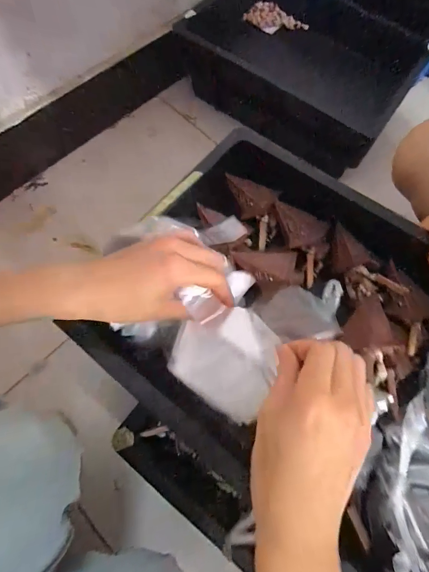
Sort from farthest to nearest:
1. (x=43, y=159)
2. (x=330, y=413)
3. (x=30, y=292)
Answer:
(x=43, y=159) → (x=30, y=292) → (x=330, y=413)

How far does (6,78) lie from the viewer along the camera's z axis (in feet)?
1.681

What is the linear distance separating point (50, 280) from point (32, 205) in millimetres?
502

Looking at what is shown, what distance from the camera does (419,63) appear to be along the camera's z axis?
2.136 ft

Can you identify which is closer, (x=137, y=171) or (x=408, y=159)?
(x=408, y=159)

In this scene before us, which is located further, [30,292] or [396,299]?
[396,299]

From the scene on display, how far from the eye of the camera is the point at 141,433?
424 millimetres

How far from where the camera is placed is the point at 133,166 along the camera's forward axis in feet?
2.295

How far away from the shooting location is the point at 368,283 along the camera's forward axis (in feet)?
1.209

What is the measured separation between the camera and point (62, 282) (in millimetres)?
276

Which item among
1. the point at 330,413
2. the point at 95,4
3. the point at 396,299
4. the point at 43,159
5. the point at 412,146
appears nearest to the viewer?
the point at 330,413

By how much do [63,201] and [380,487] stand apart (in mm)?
700

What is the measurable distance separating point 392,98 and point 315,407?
0.874m

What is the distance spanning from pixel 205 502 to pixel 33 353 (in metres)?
0.347

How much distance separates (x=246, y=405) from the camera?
0.334m

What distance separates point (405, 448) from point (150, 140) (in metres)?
0.681

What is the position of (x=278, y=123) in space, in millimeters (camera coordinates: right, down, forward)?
(158, -401, 724)

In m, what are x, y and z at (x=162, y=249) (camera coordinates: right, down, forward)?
(-0.039, -0.034, 0.270)

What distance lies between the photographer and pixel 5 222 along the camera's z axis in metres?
0.682

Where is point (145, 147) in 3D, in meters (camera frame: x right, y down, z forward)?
(-0.145, -0.310, 0.691)

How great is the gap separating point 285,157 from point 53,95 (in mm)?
453

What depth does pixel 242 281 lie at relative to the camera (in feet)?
1.142

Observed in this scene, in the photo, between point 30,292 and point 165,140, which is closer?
point 30,292
